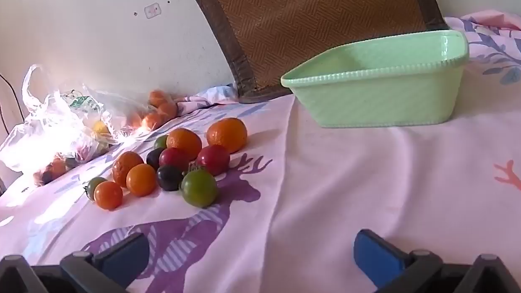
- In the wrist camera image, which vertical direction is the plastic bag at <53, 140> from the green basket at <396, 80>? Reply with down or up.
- down
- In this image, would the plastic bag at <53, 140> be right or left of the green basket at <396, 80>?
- left
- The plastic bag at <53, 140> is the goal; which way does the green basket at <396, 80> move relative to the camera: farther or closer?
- farther
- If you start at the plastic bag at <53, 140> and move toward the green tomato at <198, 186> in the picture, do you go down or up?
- down
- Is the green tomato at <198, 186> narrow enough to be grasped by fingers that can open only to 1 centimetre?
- no
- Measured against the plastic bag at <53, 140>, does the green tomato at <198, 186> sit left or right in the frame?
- right
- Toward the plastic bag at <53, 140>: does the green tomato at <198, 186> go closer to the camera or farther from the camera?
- farther
